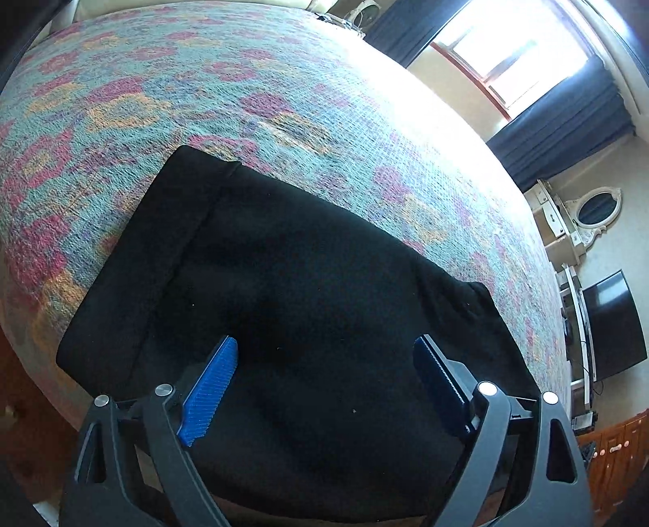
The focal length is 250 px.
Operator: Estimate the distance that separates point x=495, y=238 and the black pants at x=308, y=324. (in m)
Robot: 0.429 metres
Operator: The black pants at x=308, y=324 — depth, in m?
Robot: 0.141 metres
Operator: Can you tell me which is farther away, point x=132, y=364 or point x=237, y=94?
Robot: point x=237, y=94
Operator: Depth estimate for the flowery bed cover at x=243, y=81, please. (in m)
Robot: 0.226 metres
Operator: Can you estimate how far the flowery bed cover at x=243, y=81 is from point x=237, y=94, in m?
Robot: 0.040 metres
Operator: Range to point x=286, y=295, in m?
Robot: 0.141 metres
